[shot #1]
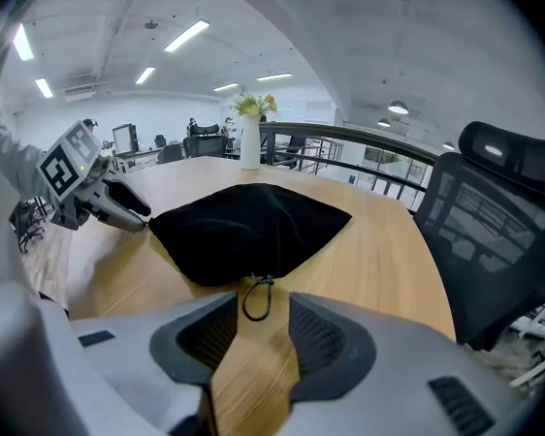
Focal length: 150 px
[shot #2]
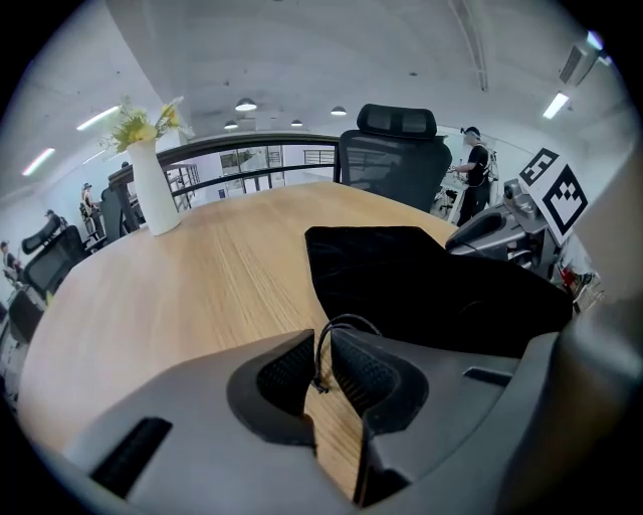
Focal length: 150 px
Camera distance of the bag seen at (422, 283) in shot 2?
0.17 m
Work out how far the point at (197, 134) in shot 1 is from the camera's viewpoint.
1.46 m
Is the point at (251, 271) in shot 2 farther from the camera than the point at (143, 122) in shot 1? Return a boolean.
False
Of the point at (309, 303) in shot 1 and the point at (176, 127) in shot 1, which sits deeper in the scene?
The point at (176, 127) in shot 1
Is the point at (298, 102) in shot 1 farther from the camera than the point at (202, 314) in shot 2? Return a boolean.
True
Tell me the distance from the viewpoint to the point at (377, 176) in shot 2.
0.65 m
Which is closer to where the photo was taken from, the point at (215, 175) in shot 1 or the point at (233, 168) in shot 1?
The point at (215, 175) in shot 1
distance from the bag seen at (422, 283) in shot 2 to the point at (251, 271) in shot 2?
0.22 m
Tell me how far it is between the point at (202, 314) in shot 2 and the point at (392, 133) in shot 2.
0.87 m
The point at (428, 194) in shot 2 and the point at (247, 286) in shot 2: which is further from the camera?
The point at (428, 194) in shot 2
